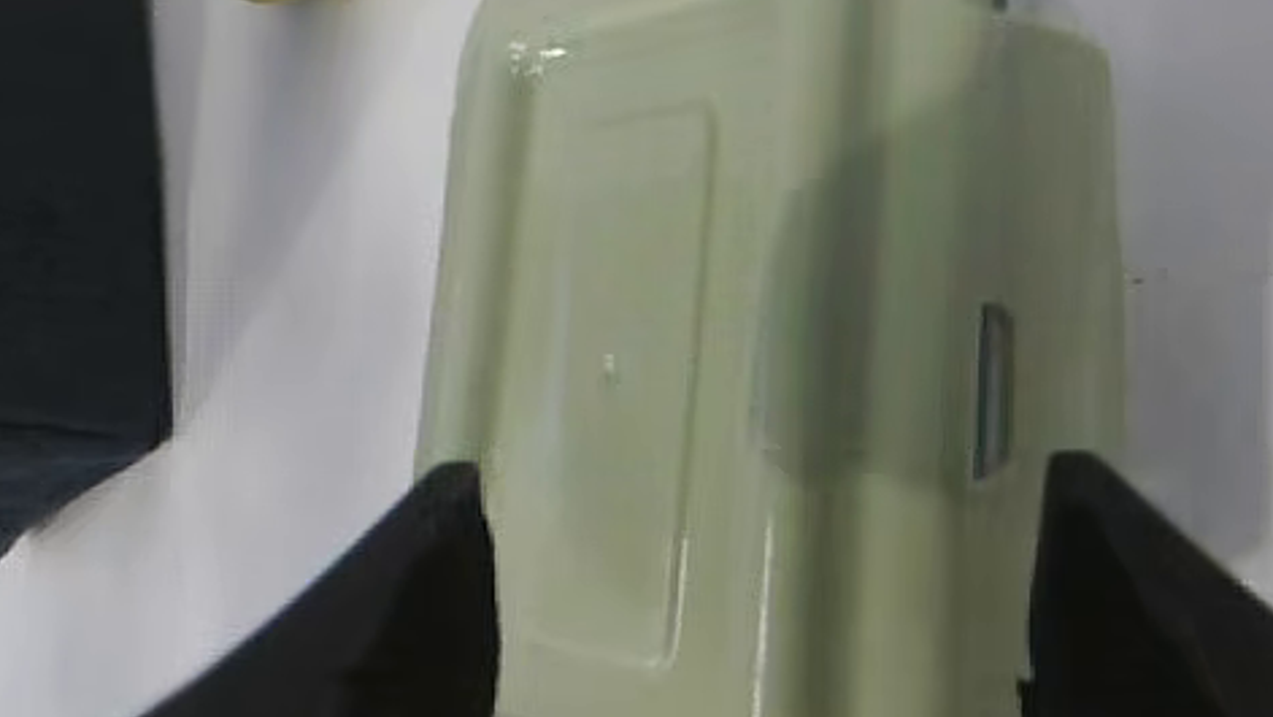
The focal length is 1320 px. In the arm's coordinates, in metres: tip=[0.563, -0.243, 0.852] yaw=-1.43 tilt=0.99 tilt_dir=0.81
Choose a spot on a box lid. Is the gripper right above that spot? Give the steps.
Box lid: pixel (760, 455)
Spot straight below the gripper: (904, 559)
Offset right in the image ≈ -0.017 m
Offset up in the image ≈ 0.013 m
Image right, in the arm's axes = (cos(yaw), sin(yaw)) = (cos(-1.43), sin(-1.43)) = (0.140, -0.990)
Image up, in the arm's axes = (-sin(yaw), cos(yaw)) = (0.990, 0.140)
Move = offset right * image right + offset up * image up = -0.017 * (0.140, -0.990) + 0.013 * (0.990, 0.140) = (0.010, 0.019) m
Goal = tip + move = (0.563, -0.243) + (0.010, 0.019) = (0.573, -0.224) m
Distance to move = sqrt(0.010^2 + 0.019^2) = 0.021 m
Lined up (within 0.02 m)? 0.021 >= 0.02, so no
